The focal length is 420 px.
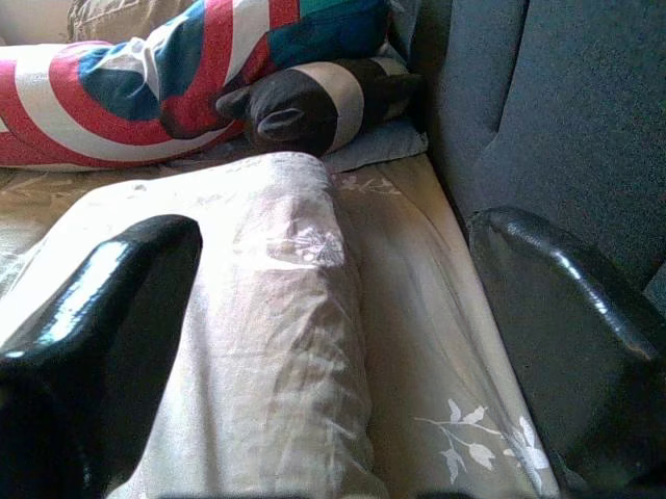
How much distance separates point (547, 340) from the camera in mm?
74

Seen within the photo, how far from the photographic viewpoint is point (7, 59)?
668mm

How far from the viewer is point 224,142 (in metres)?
0.774

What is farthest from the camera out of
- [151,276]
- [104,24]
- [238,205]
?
[104,24]

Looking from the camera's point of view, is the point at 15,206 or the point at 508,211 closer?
the point at 508,211

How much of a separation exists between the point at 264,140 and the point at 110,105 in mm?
256

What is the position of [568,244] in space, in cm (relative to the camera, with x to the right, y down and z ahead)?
(4.2, 0.0, 7.4)

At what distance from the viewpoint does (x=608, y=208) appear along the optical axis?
0.265 metres

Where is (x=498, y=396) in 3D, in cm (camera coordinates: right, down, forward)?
(16.8, 15.3, 41.4)

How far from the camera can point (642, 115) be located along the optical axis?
9.21 inches

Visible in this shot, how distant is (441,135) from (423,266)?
0.221 m

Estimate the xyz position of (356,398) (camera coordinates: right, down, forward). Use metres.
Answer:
(0.019, 0.118, 0.316)

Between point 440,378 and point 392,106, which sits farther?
point 392,106

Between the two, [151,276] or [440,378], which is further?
[440,378]

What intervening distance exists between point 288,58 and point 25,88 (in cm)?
41.3

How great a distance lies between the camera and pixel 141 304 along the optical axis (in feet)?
0.218

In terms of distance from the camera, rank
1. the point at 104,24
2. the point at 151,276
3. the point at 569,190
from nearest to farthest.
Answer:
the point at 151,276 → the point at 569,190 → the point at 104,24

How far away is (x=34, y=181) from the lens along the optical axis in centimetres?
76.4

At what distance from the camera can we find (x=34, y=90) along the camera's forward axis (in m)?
0.647

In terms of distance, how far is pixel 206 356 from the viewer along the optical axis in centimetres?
31.9

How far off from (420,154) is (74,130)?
1.894ft

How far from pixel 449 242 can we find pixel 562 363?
20.70 inches

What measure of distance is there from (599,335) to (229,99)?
2.112ft
